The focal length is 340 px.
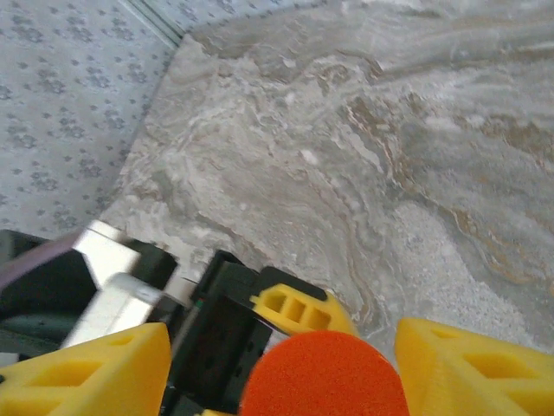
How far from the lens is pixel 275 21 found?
577 millimetres

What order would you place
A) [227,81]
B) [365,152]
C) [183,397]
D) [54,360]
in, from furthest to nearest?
1. [227,81]
2. [365,152]
3. [183,397]
4. [54,360]

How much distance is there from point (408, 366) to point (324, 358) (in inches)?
0.93

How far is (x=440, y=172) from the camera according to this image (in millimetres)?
339

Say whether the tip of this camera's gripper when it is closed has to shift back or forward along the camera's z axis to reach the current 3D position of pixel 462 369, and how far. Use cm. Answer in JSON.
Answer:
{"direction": "back", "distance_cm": 3.0}

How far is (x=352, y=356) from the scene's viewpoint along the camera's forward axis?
0.321 feet

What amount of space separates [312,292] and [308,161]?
279 millimetres

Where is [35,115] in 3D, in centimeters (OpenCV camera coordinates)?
(-44.6, -17.0, 61.5)

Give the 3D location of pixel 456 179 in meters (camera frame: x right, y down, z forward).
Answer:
(0.174, -0.028, 0.328)

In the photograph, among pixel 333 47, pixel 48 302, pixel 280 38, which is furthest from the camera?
pixel 280 38

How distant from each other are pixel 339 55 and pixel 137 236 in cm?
43.6

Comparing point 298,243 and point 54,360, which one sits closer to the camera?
point 54,360

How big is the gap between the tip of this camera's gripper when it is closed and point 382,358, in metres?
0.033

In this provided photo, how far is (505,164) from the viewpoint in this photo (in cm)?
30.9

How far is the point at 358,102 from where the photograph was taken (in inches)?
16.67

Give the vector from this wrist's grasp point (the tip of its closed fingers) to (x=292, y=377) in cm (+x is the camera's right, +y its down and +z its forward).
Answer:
(0.3, 1.3, 0.3)

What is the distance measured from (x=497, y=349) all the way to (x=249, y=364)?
16.5cm

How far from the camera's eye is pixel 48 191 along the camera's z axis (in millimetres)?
654

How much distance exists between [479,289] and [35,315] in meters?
0.322

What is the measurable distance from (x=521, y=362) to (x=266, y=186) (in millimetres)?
402

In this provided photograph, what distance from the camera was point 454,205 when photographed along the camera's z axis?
0.321 metres

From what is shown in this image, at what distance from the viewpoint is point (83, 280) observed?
0.653 ft

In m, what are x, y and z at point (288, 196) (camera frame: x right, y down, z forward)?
(0.013, -0.015, 0.434)

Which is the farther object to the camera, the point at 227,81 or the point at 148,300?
the point at 227,81

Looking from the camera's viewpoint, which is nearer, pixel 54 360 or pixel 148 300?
pixel 54 360

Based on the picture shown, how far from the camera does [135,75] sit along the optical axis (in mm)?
740

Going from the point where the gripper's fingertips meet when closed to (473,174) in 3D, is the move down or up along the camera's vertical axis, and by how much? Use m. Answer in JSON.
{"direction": "up", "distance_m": 0.068}
